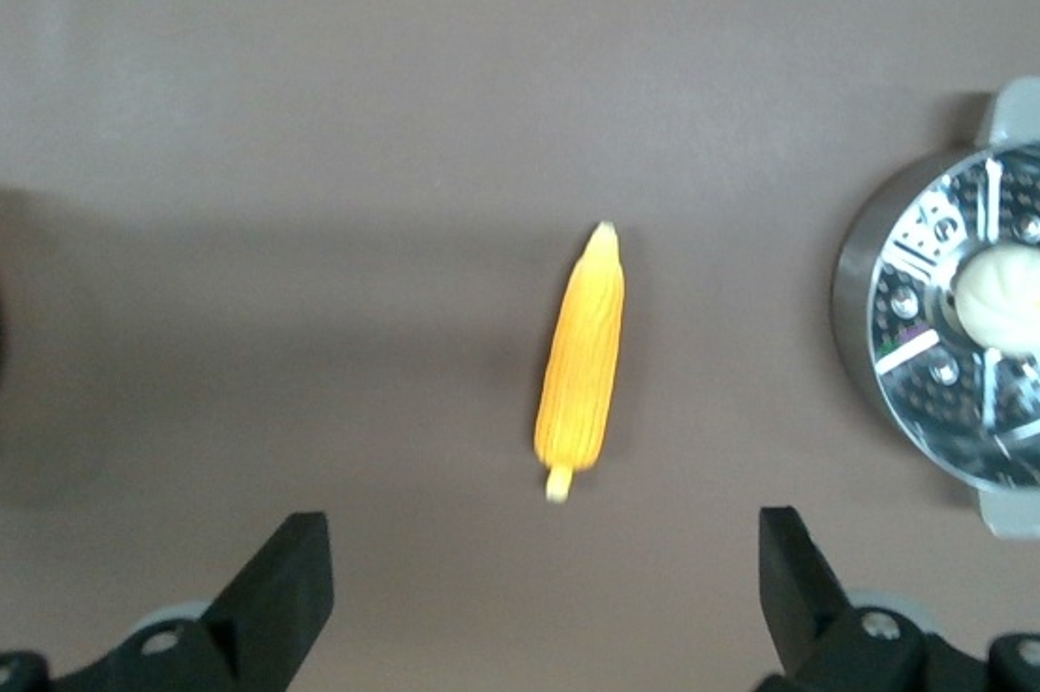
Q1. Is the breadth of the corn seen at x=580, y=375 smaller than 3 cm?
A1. no

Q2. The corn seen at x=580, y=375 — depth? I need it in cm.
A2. 50.2 cm

